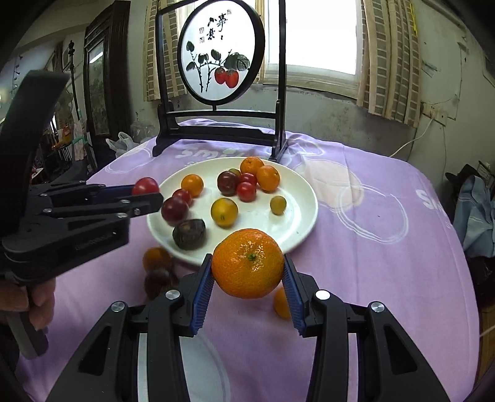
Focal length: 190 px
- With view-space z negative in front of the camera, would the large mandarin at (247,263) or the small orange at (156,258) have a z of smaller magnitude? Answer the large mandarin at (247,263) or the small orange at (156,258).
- the large mandarin
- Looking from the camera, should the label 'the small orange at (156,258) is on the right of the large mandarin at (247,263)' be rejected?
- yes
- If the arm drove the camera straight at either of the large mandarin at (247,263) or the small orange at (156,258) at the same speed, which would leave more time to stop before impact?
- the small orange
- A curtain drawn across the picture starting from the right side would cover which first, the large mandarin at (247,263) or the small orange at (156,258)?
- the large mandarin
